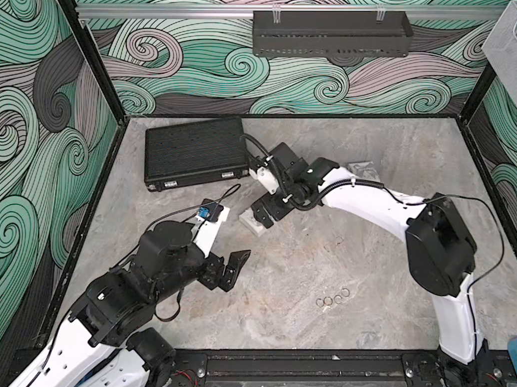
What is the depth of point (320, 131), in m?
1.200
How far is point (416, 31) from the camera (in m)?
1.039
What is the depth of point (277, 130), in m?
1.206
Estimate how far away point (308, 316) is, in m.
0.825
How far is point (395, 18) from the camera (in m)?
0.965
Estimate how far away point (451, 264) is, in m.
0.521
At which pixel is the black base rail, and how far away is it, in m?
(421, 368), 0.748 m
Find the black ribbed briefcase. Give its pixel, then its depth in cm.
(176, 157), 105.0 cm
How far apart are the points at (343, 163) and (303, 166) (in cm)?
41.1
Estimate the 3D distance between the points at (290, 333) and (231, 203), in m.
0.368
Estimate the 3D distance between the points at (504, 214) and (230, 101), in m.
0.908
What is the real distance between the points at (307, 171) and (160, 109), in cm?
77.0
